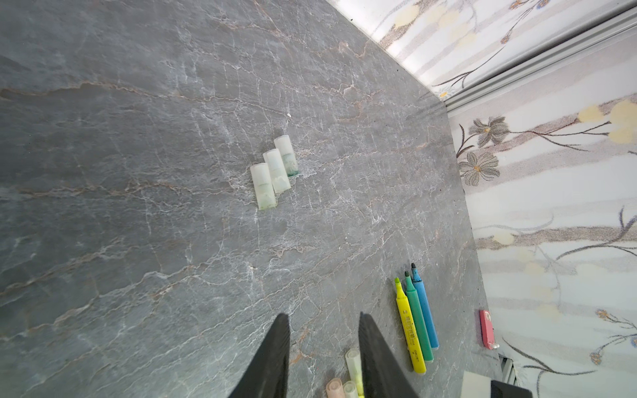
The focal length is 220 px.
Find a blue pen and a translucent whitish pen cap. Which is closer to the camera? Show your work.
Blue pen: pixel (416, 279), depth: about 33.5 cm
Translucent whitish pen cap: pixel (273, 159), depth: about 19.8 cm
Depths: 19.8 < 33.5
Closer to the camera: translucent whitish pen cap
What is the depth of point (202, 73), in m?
0.181
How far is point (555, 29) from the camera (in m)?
0.519
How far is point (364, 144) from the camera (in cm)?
32.4
